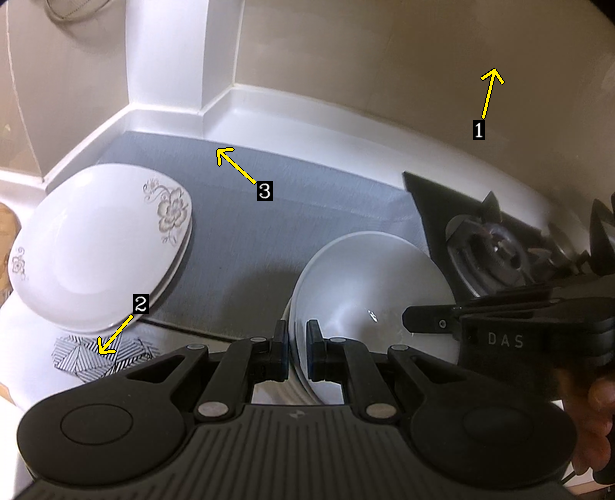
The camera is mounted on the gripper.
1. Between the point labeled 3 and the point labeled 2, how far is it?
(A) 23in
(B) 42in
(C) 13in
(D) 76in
C
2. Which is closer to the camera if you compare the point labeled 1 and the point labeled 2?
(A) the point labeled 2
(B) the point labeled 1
A
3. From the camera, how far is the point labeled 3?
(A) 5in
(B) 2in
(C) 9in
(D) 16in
D
